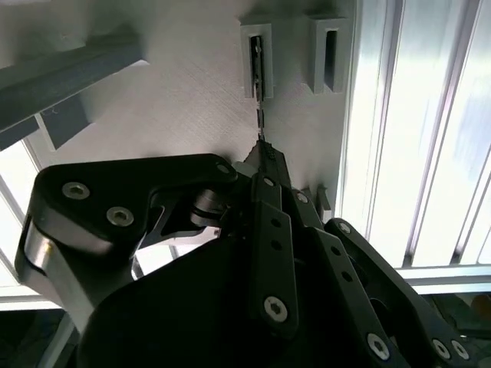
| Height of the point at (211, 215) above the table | 93 mm. |
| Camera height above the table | 183 mm. |
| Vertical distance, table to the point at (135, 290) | 141 mm. |
